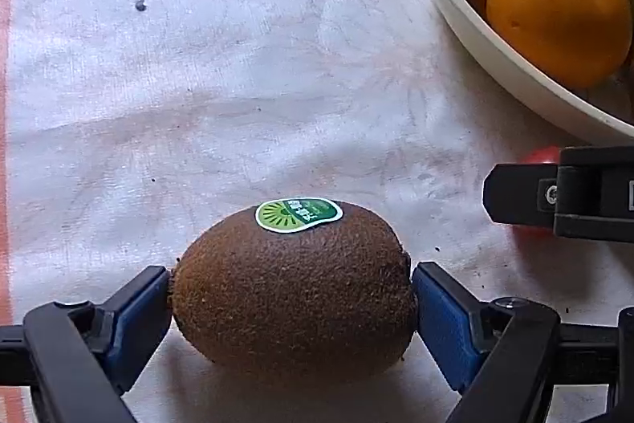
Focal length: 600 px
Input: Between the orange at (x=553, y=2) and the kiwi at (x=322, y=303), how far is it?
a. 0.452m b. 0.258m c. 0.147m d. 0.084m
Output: c.
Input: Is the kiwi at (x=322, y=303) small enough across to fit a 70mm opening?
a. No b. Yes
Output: b.
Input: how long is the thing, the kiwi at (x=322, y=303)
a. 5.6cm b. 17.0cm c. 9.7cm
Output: a.
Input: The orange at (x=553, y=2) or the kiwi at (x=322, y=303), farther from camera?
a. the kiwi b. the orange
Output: b.
